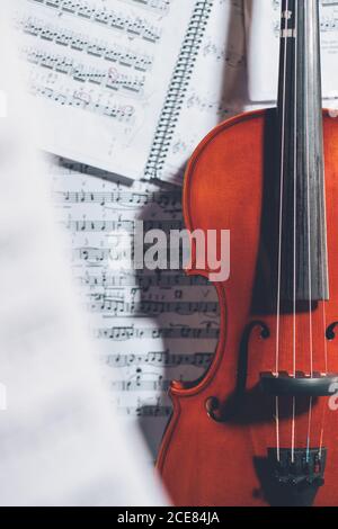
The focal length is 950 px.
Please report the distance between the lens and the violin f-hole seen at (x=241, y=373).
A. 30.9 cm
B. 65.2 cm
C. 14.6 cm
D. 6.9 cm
B. 65.2 cm

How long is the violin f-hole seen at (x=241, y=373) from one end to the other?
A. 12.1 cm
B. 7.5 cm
B. 7.5 cm

